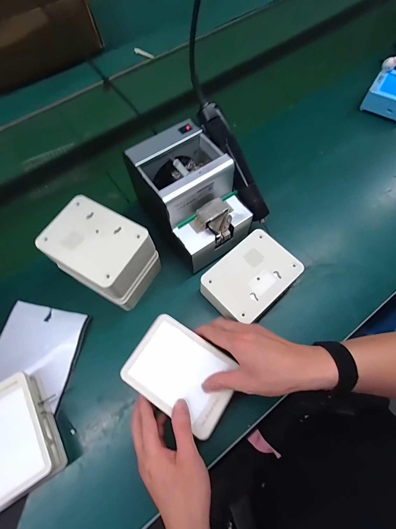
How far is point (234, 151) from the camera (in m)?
0.43
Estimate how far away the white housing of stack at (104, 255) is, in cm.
40.5
